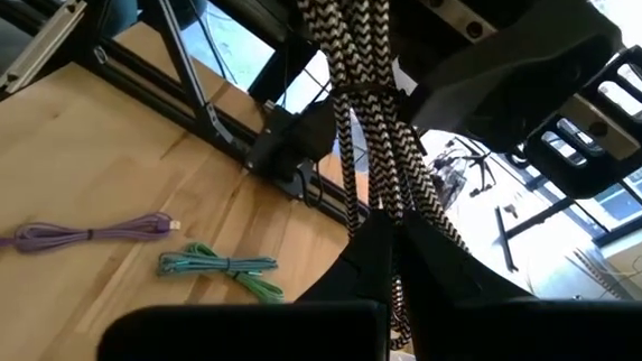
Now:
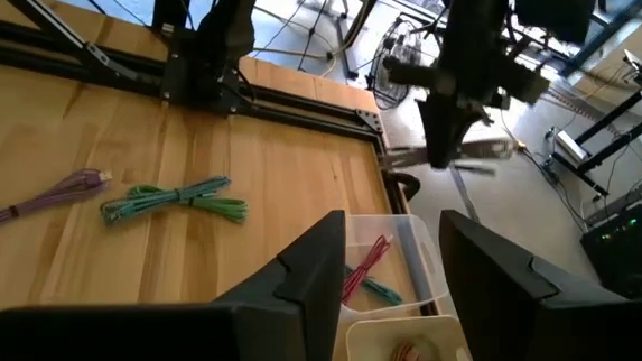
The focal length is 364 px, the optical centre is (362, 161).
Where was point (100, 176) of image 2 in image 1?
[170, 224]
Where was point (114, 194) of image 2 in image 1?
[174, 245]
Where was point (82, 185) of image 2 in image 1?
[151, 227]
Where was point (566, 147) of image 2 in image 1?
hidden
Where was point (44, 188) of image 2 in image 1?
[120, 220]
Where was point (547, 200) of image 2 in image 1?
out of view
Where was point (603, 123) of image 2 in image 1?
hidden
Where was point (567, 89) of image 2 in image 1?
[599, 259]
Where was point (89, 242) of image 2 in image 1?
[134, 287]
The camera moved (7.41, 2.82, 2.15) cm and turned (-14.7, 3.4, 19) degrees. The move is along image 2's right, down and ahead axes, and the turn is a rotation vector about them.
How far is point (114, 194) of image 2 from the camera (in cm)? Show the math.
Same point in image 1: (174, 245)
Lens distortion: small
With the camera's turn undone = (174, 245) rotated by (14.7, -3.4, -19) degrees = (178, 212)
Parallax in x = 178 - 114 = 64 px
Pixels from centre = 178 - 362 = -184 px
Depth = (focal length · move right - pixels from centre · move ahead) / parallax = (364 · 7.41 - (-184) · 2.15) / 64 = (2697.24 - (-395.6)) / 64 = 3092.84 / 64 = 48.3 cm
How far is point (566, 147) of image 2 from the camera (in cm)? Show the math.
Same point in image 1: hidden, so can't triangulate
Estimated depth ≈ 314.6 cm
